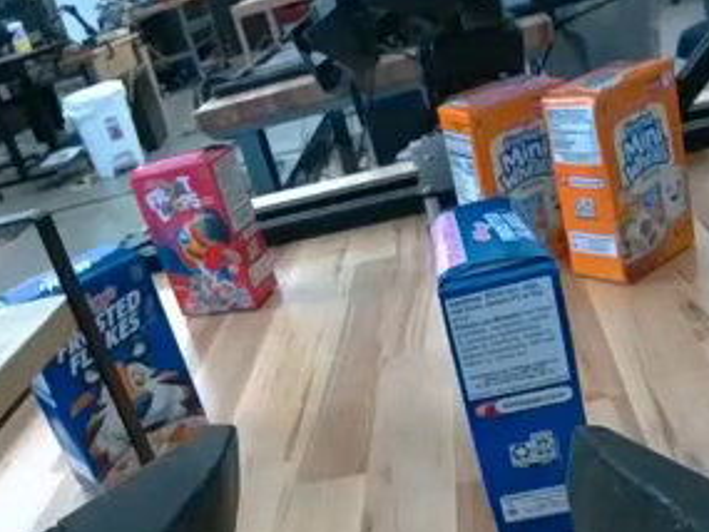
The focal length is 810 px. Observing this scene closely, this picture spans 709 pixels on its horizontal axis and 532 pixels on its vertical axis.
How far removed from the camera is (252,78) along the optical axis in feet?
6.571

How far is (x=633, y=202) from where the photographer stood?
497 millimetres

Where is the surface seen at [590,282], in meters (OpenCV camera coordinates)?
(0.152, 0.011, 0.523)

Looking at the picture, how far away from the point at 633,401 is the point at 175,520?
0.357 m

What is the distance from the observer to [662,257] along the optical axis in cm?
52.0

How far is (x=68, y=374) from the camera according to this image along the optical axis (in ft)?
1.181

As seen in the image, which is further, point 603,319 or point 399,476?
point 603,319

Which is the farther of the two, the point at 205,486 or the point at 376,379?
the point at 376,379

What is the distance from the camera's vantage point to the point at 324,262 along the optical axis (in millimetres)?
691

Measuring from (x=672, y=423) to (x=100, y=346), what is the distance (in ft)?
0.841

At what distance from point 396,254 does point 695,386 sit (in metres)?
0.310

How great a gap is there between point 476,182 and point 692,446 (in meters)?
0.240

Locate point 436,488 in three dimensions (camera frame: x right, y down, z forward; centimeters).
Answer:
(3.8, 10.5, 37.2)

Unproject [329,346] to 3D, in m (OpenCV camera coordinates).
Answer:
(-0.017, 0.055, 0.539)

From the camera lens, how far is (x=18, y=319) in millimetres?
287

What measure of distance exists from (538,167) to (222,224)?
0.767ft

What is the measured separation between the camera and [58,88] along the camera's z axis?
15.015 ft

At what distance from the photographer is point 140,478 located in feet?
0.278

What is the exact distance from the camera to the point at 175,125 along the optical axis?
4762 millimetres

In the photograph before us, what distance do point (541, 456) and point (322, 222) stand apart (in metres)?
0.485

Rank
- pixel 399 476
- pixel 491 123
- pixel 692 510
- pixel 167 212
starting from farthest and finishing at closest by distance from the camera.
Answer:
1. pixel 167 212
2. pixel 491 123
3. pixel 399 476
4. pixel 692 510

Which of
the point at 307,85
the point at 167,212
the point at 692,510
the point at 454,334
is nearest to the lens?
the point at 692,510

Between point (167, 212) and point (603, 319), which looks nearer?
point (603, 319)
